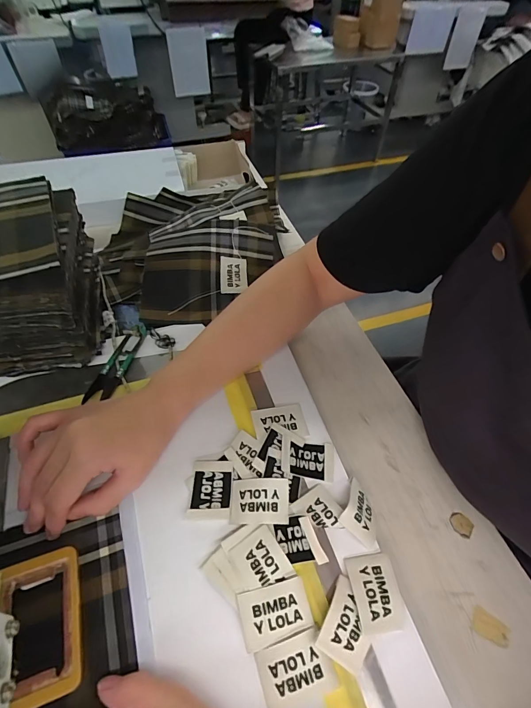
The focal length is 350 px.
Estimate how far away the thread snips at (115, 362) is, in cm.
36.5
